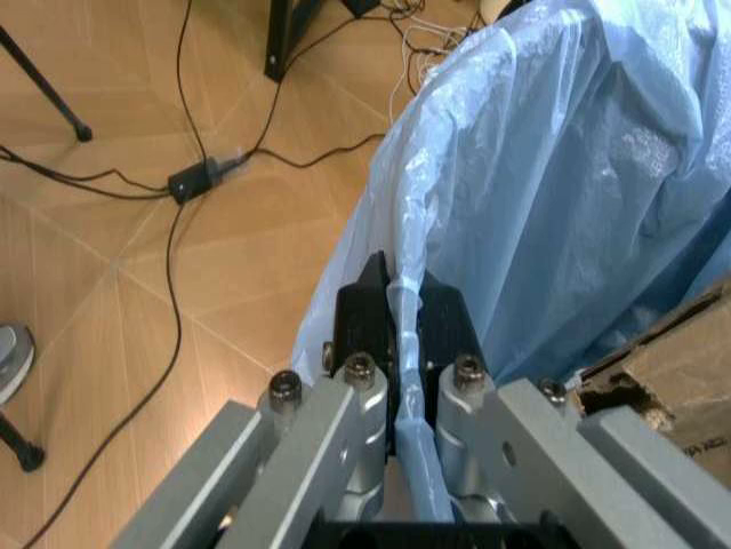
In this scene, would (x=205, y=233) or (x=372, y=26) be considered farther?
(x=372, y=26)

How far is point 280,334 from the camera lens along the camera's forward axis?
87.5 centimetres

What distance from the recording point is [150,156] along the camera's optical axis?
944 millimetres

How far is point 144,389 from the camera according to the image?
2.434 ft

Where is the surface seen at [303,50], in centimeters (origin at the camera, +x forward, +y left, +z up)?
(128.0, 21.0, 59.1)

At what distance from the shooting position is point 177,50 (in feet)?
3.620

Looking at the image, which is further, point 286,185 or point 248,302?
point 286,185

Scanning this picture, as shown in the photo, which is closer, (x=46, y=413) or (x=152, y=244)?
(x=46, y=413)

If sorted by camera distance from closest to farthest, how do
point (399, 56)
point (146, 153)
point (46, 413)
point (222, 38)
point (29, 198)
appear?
point (46, 413), point (29, 198), point (146, 153), point (222, 38), point (399, 56)

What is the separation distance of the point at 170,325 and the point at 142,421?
0.520 feet

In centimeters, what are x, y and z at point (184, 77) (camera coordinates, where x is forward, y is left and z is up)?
(107.5, 52.6, 44.1)

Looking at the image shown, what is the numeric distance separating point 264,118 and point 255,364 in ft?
1.901

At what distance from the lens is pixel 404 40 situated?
1.495 meters

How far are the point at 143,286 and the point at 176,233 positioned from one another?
0.123 meters

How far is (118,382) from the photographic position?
0.732 meters

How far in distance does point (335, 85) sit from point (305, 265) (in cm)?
56.1

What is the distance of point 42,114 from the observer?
895 millimetres

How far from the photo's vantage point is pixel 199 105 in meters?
1.053

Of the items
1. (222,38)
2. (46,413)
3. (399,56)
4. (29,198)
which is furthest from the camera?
(399,56)

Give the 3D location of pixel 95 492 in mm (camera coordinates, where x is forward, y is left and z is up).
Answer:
(657, 483, -290)

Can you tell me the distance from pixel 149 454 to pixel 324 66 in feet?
3.371

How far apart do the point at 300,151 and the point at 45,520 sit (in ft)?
2.762

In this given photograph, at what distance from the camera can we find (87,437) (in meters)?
0.684
